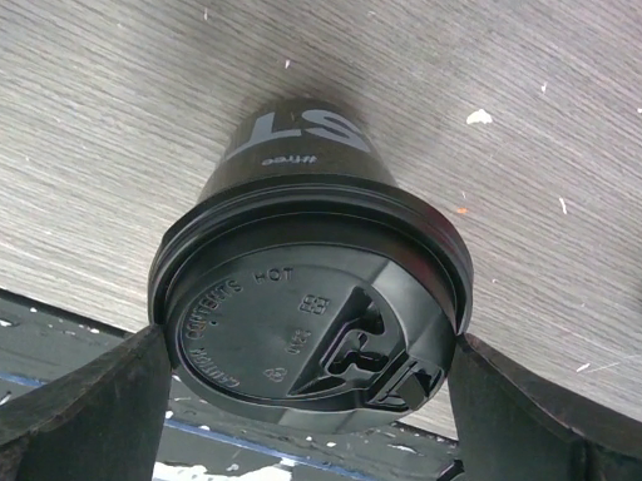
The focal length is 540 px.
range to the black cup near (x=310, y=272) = 12.6 cm
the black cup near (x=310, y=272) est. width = 7.7 cm
